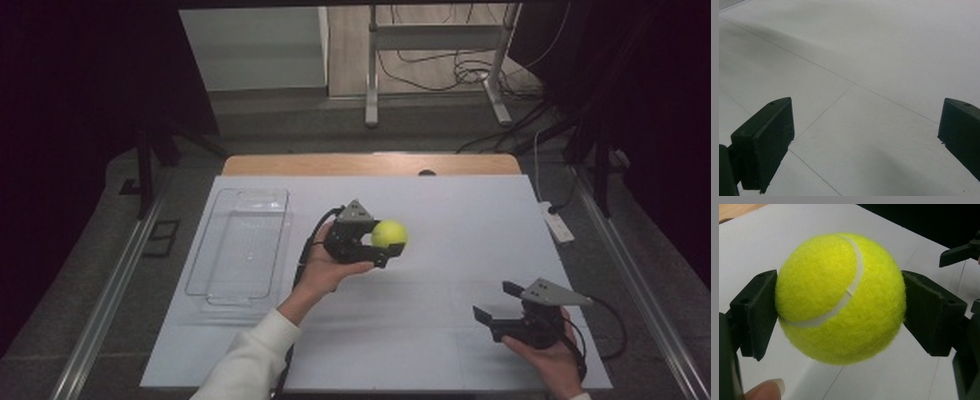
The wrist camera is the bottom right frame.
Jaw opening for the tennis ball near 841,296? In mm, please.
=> 67 mm
